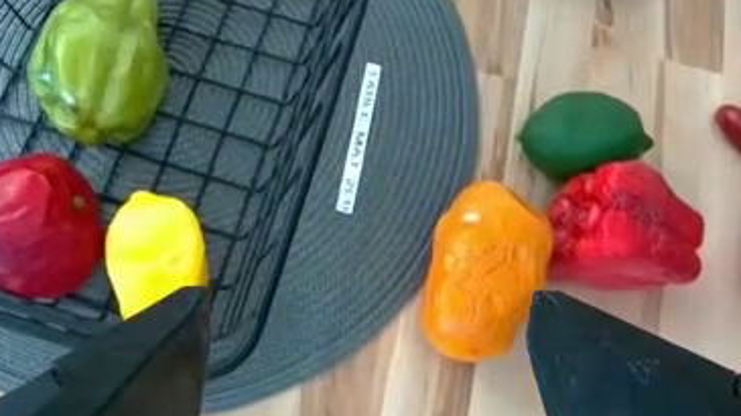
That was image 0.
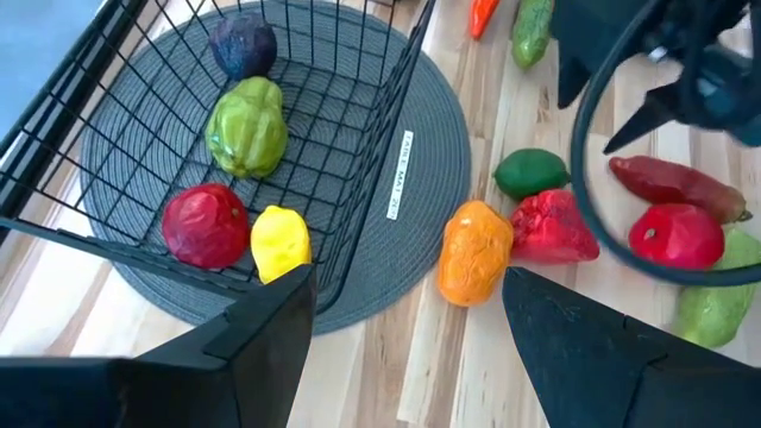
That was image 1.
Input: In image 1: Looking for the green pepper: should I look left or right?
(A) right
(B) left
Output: (B)
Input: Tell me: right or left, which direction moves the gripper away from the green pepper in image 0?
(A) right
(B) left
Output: (A)
